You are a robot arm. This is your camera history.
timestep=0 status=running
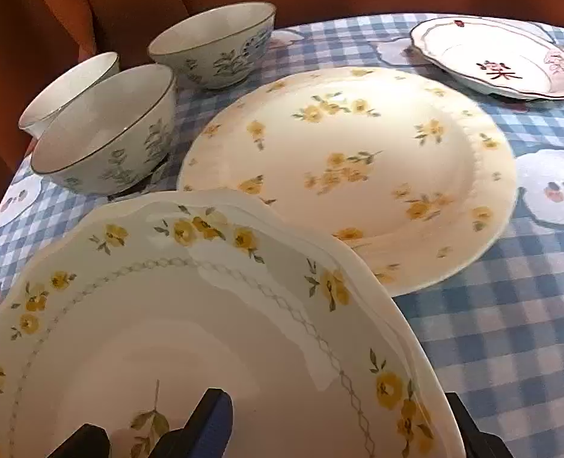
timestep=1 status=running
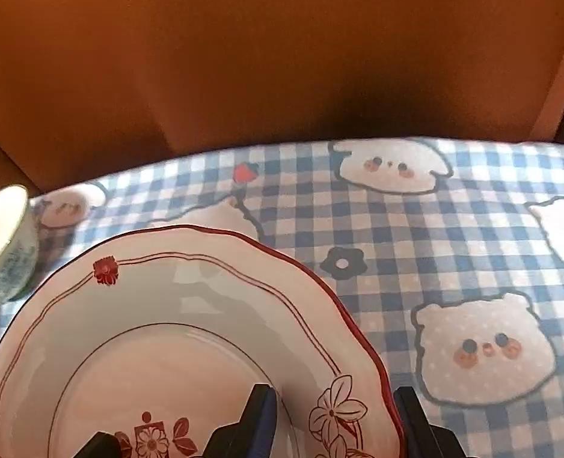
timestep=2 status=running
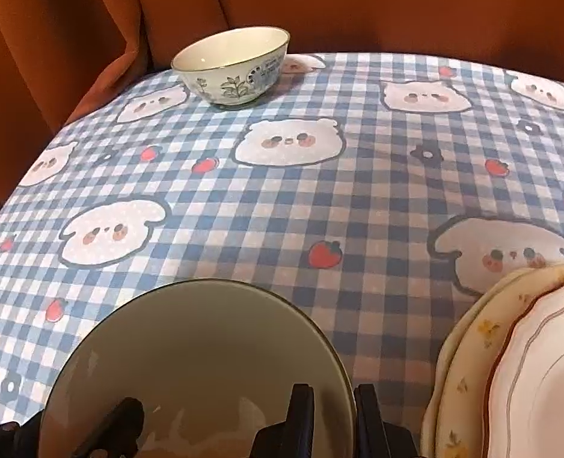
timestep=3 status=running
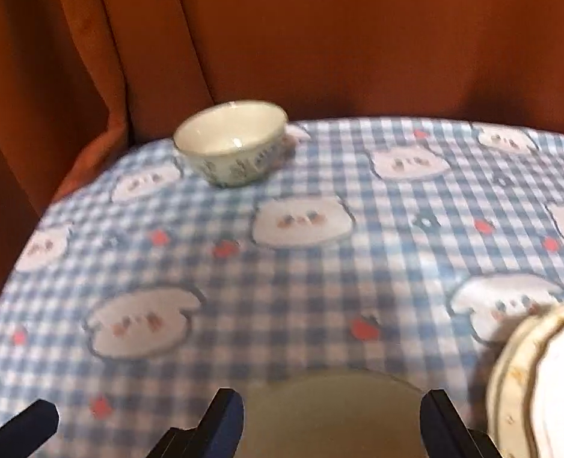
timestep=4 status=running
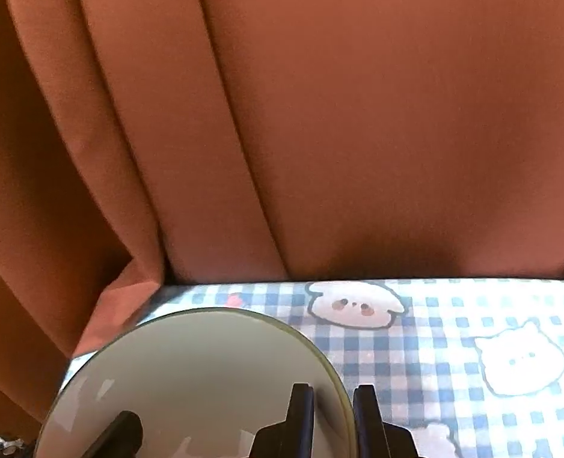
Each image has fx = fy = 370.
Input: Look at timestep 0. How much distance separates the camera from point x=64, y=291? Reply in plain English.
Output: It's roughly 0.145m from the lens.
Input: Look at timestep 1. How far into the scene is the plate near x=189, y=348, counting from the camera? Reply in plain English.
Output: Approximately 0.126m.
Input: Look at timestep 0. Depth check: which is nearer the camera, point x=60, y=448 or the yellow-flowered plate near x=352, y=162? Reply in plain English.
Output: Going with point x=60, y=448.
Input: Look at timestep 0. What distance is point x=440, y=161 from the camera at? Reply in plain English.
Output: 0.222m or so.
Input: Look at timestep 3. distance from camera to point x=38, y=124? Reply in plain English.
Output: About 0.484m from the camera.
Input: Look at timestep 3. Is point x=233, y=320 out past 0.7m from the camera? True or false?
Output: false
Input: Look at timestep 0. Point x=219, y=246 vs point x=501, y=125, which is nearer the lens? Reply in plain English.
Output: Point x=219, y=246 is nearer.
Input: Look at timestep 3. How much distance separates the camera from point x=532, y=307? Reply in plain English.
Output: Maybe 0.266m.
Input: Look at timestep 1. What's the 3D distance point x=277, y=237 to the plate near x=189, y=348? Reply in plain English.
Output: Around 0.168m.
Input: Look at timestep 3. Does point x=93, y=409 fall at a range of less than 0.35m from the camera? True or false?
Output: true
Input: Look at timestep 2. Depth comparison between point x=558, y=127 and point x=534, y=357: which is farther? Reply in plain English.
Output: It would be point x=558, y=127.
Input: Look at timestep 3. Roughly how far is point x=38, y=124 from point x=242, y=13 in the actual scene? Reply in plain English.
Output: About 0.351m, straight-line.
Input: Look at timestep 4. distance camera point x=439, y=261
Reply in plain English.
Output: Approximately 0.382m.
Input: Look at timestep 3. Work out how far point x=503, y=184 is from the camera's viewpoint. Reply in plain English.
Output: Roughly 0.395m from the viewpoint.
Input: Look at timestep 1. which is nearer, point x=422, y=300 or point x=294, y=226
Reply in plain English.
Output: Point x=422, y=300 is closer to the camera.
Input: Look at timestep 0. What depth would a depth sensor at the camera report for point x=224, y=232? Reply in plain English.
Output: Approximately 0.129m.
